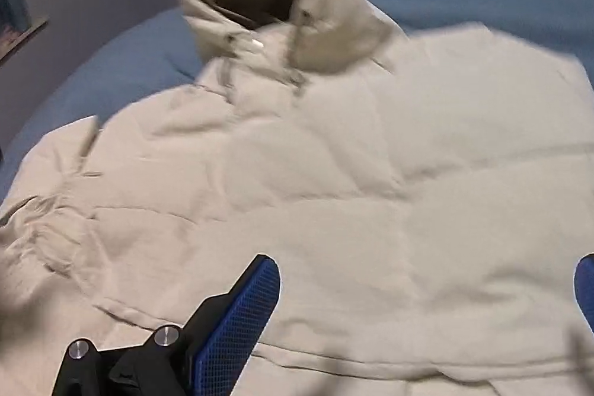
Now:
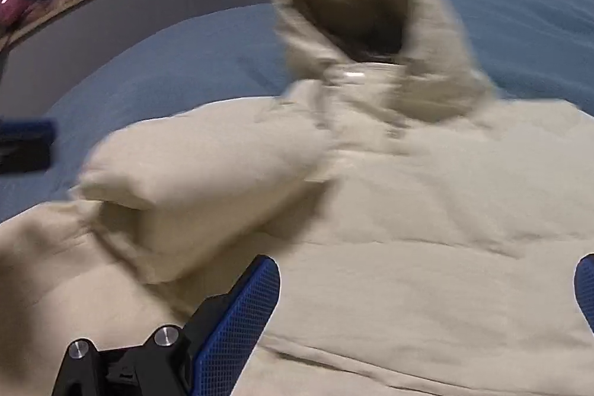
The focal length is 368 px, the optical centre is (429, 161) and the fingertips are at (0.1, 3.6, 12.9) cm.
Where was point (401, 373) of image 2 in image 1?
[291, 350]
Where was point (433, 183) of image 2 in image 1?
[325, 134]
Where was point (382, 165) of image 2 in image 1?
[275, 126]
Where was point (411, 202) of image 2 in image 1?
[302, 158]
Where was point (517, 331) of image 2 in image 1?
[420, 288]
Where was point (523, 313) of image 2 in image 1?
[425, 266]
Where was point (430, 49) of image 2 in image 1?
out of view
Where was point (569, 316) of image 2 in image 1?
[481, 264]
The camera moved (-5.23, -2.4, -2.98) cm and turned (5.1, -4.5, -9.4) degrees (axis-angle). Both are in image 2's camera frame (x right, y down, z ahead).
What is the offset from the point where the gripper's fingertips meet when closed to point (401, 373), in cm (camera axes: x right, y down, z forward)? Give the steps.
Match in image 1: (291, 350)
Lens distortion: too large to triangulate
Depth ≈ 17.1 cm
Right of the camera ≈ -1.5 cm
Down from the camera ≈ 11.2 cm
Offset = (right, down, depth) - fingertips = (-1.5, 11.2, 17.1) - (0.1, 3.6, 12.9) = (-1.6, 7.6, 4.2) cm
Between the fingers? no
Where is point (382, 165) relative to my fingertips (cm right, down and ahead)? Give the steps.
Match in image 1: (275, 126)
Lens distortion: too large to triangulate
Depth ≈ 29.5 cm
Right of the camera = (x - centre x) · depth / focal length = (382 - 429) · 29.5 / 368 = -3.8 cm
Down from the camera = (y - centre y) · depth / focal length = (165 - 161) · 29.5 / 368 = 0.3 cm
Offset = (right, down, depth) - fingertips = (-3.8, 0.3, 29.5) - (0.1, 3.6, 12.9) = (-3.9, -3.3, 16.6) cm
Between the fingers? no
